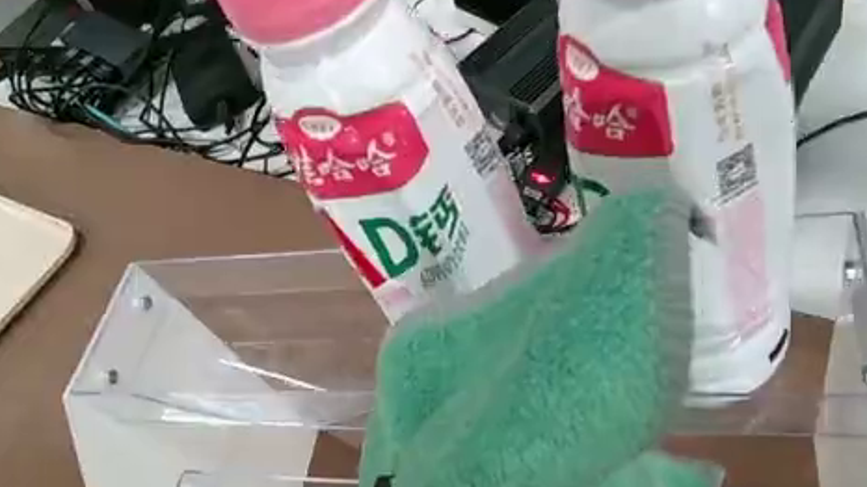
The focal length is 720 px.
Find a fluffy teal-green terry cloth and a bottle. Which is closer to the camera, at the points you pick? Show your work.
Fluffy teal-green terry cloth: pixel (527, 394), depth ≈ 11.6 cm
Bottle: pixel (672, 36), depth ≈ 15.4 cm
Comparison: 11.6 < 15.4
Answer: fluffy teal-green terry cloth
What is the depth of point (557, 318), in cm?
12.2
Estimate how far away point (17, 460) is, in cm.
61.4
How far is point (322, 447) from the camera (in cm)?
53.3
